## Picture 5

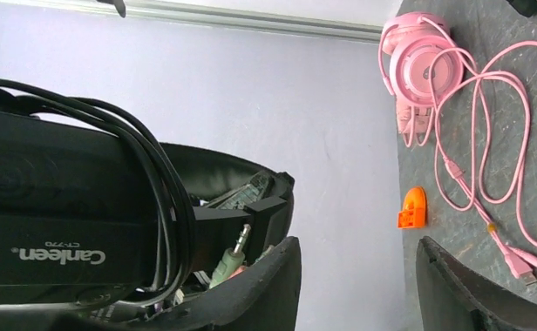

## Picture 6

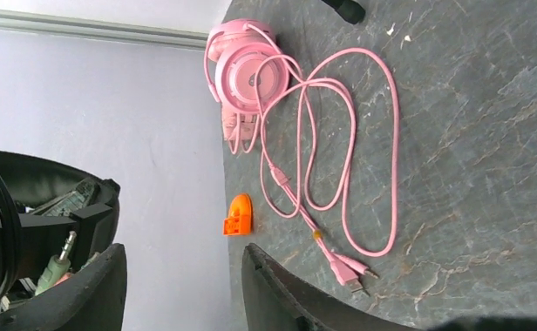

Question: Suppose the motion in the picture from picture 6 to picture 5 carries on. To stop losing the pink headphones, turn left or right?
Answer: Right.

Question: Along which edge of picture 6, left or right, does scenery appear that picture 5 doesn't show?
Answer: Right.

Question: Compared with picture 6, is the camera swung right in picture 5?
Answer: No.

